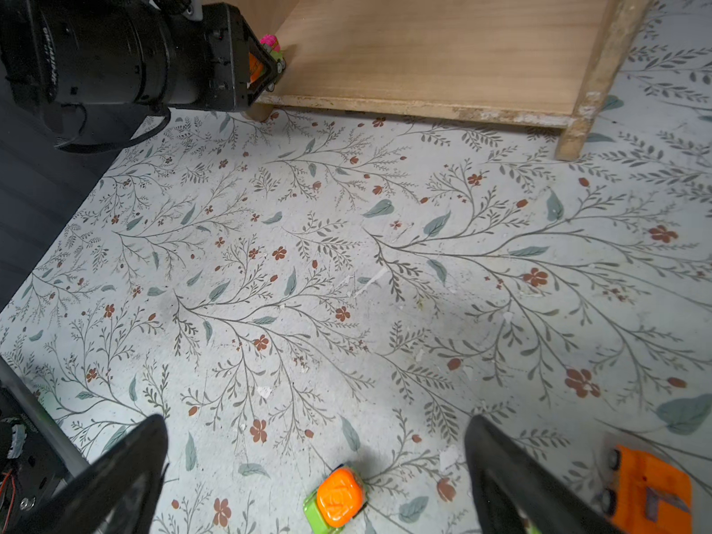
How far to the left or right of where the gripper is pointing is the orange-and-green car at 337,502?
1.5 cm right
In the gripper frame, what's the up/down move from the current aim to the orange-and-green car at 337,502?
Options: 13.4 cm down | 13.4 cm up
13.4 cm down
How far must I push the gripper forward so the fingertips line up with the orange-and-green car at 337,502?
Options: 10.2 cm | 4.7 cm | 2.1 cm
4.7 cm
